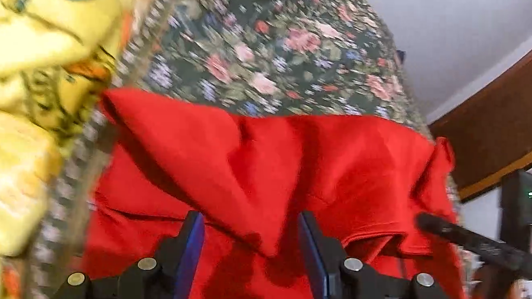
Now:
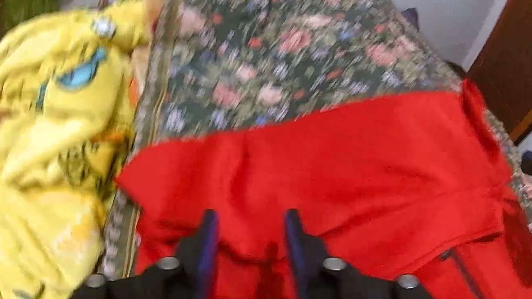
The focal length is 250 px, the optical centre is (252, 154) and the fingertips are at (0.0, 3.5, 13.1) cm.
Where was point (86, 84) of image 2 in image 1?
out of view
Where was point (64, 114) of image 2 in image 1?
[48, 24]
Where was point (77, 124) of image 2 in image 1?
[60, 40]
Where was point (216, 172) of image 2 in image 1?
[210, 143]
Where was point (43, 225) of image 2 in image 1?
out of view
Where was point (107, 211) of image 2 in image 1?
[63, 159]
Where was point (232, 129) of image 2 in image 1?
[220, 103]
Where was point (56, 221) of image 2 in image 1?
[0, 157]
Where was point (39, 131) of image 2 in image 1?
[13, 35]
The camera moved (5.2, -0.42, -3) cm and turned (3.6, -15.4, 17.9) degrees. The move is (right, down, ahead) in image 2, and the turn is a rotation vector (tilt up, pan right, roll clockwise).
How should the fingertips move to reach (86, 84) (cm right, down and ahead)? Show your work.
In image 1: out of view, so can't triangulate
Estimated depth ≈ 22.6 cm
Right of the camera ≈ -18.5 cm
Down from the camera ≈ -7.9 cm
From the fingertips = (right, down, depth) - fingertips = (-18.5, -7.9, 22.6) - (0.0, 3.5, 13.1) = (-18.5, -11.4, 9.5) cm
Is that point where the fingertips would close? no
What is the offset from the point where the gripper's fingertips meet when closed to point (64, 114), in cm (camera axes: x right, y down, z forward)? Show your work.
In image 1: (48, 24)
Lens distortion: too large to triangulate
Estimated depth ≈ 21.3 cm
Right of the camera ≈ -20.4 cm
Down from the camera ≈ -4.4 cm
From the fingertips = (right, down, depth) - fingertips = (-20.4, -4.4, 21.3) - (0.0, 3.5, 13.1) = (-20.4, -7.9, 8.2) cm
Is that point where the fingertips would close? no
